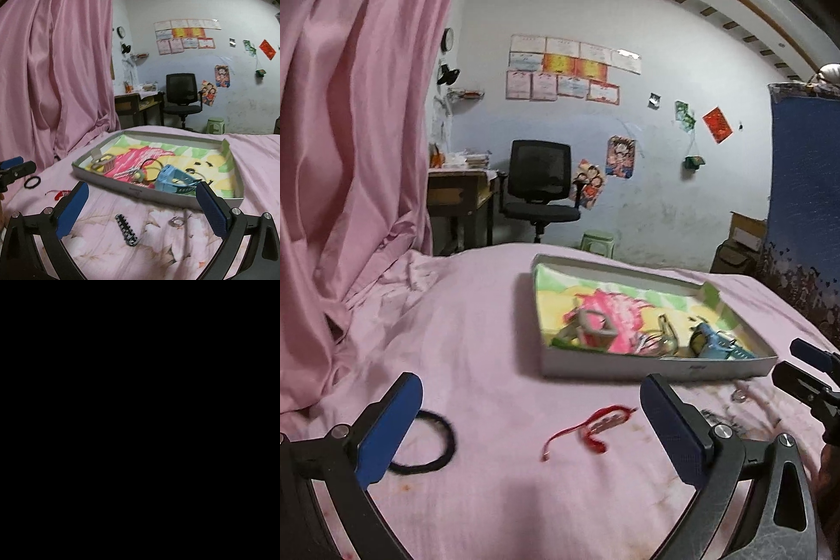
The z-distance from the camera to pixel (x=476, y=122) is 5.8 feet.
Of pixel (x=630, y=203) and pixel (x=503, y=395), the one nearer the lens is pixel (x=503, y=395).
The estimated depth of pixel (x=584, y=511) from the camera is 0.3 feet.
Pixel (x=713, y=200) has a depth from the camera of 7.7 feet.
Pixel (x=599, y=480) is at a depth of 0.4 feet.
